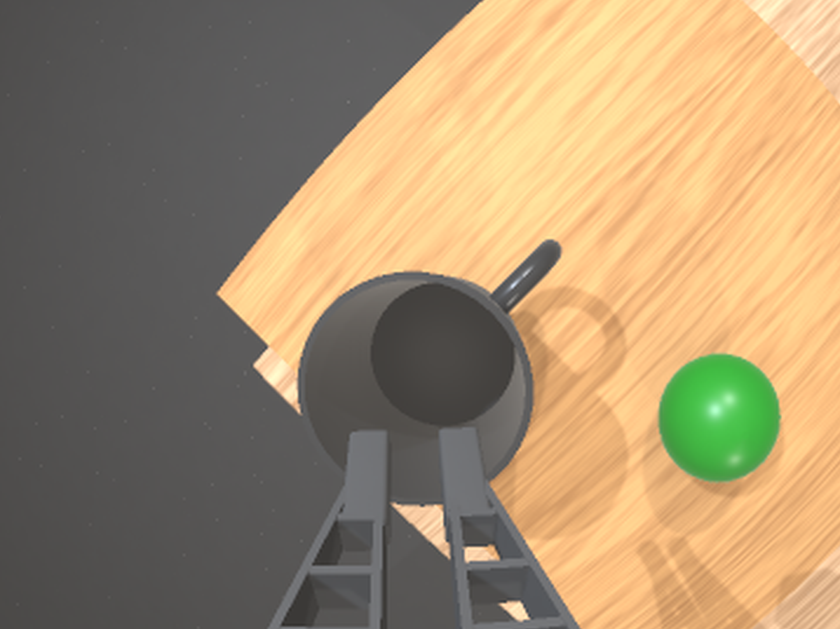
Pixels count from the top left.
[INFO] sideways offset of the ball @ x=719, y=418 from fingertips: 0.141 metres to the right
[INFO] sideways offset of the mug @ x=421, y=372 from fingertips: 0.007 metres to the right
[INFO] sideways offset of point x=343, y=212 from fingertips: 0.035 metres to the left
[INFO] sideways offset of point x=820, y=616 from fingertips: 0.294 metres to the right
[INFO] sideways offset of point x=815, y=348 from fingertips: 0.243 metres to the right
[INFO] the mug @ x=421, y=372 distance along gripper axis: 0.166 metres
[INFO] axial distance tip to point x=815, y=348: 0.141 metres
